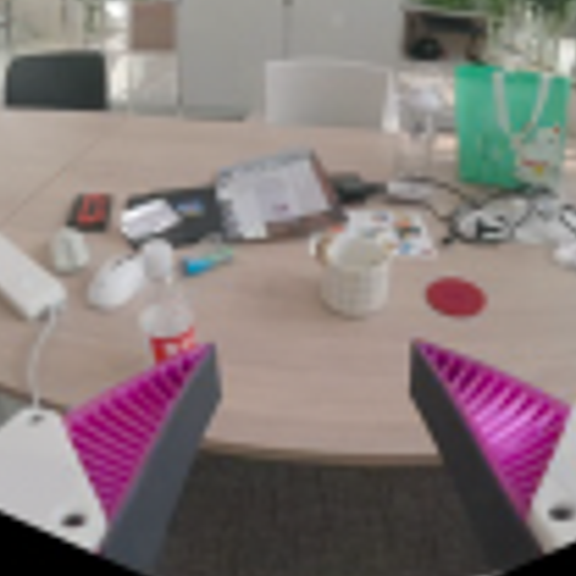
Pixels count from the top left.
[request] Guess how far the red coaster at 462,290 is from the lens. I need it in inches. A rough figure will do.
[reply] Around 27 in.
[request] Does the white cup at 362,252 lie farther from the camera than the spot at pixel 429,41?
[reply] No.
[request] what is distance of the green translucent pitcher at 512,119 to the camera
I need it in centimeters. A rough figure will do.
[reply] Around 87 cm.
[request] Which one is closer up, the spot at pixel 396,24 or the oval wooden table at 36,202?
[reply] The oval wooden table at 36,202.
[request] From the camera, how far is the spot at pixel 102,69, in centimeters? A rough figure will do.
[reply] Around 157 cm.
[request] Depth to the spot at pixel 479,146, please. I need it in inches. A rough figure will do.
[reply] Around 37 in.
